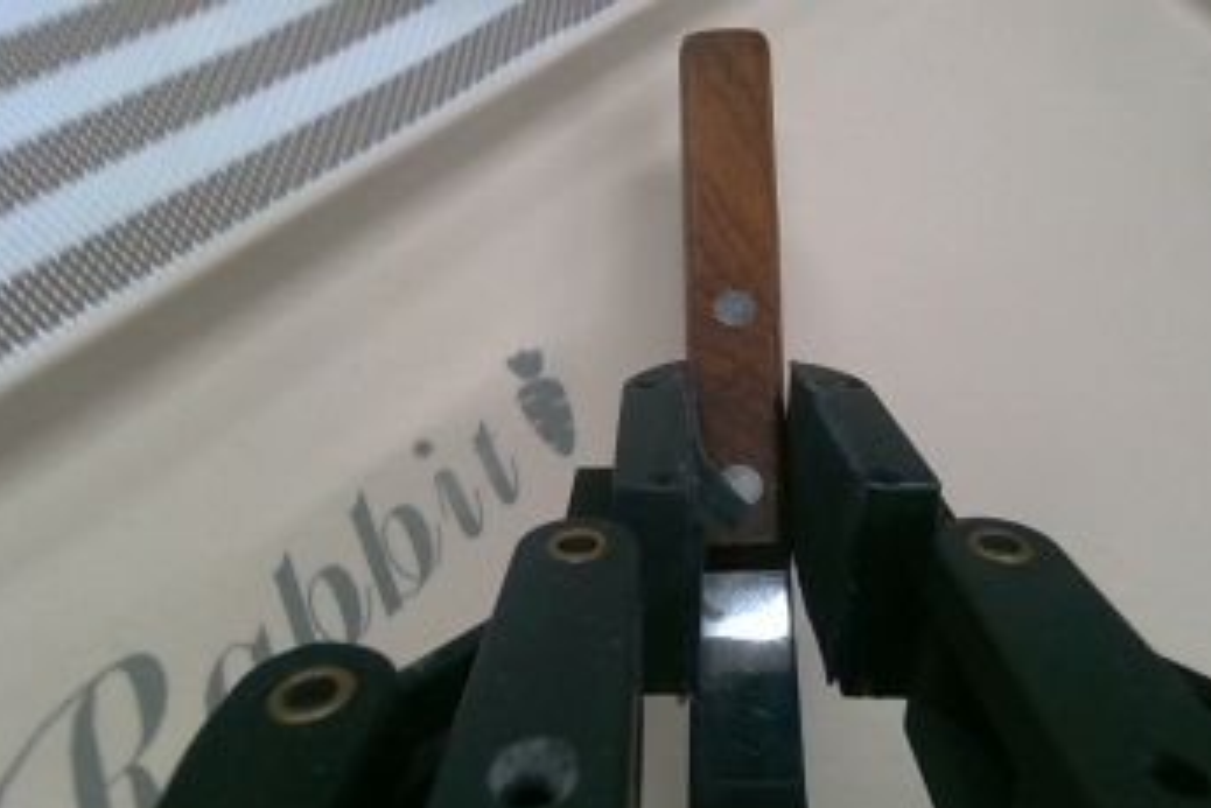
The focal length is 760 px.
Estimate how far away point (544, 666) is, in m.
0.058
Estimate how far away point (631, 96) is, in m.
0.164
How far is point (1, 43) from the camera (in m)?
0.137
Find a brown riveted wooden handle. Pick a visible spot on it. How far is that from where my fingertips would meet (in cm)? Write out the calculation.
Where the fingertips would meet: pixel (729, 433), depth ≈ 11.2 cm
Brown riveted wooden handle: pixel (729, 218), depth ≈ 10.5 cm
Forward = object depth − fingertip depth = 10.5 − 11.2 = -0.7 cm
Right of the fingertips ≈ 0.0 cm
Down from the fingertips ≈ -3.0 cm
Total distance = √(forward² + right² + down²) = √((-0.7)² + 0.0² + (-3.0)²) = 3.1 cm
